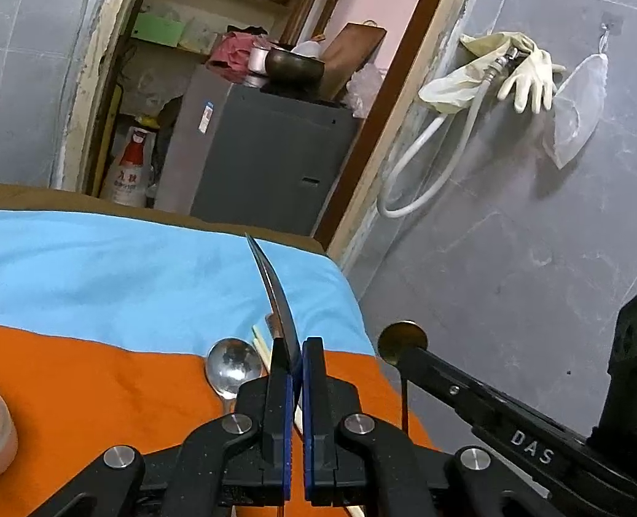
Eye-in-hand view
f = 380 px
Operator: What's the range from the camera to point x=130, y=232, in inches?
Robot: 12.7 inches
Operator: Which is nearer to the camera, would you say: point x=179, y=271 or point x=104, y=36?
Robot: point x=179, y=271
Operator: What is the depth value of point x=269, y=44, in inches?
Robot: 56.0 inches
Operator: closer one? point x=329, y=62 / point x=55, y=27
Robot: point x=55, y=27
